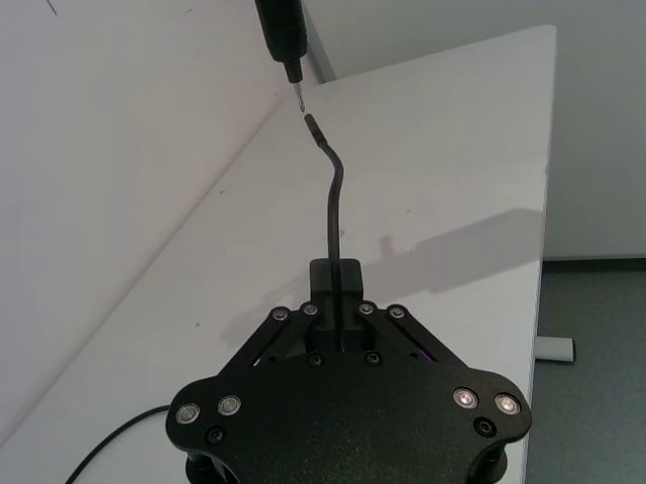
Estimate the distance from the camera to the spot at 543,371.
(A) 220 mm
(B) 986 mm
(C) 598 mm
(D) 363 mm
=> (B) 986 mm
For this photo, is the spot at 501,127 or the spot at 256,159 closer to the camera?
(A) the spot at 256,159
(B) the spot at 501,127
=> (B) the spot at 501,127
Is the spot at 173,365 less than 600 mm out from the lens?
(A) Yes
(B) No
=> (A) Yes
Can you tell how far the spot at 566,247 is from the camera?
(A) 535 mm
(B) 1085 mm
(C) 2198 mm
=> (B) 1085 mm
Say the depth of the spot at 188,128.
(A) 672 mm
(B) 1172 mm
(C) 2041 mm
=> (A) 672 mm
